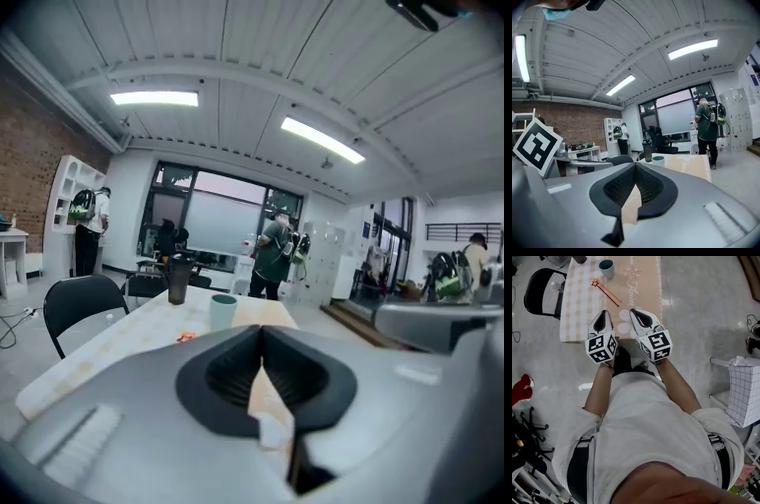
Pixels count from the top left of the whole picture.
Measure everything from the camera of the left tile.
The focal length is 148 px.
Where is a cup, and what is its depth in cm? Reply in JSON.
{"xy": [223, 311], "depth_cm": 37.6}
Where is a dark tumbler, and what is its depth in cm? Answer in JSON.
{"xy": [178, 280], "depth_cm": 53.1}
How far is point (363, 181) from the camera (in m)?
2.61
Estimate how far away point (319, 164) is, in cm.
255.9
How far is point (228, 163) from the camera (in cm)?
272.7
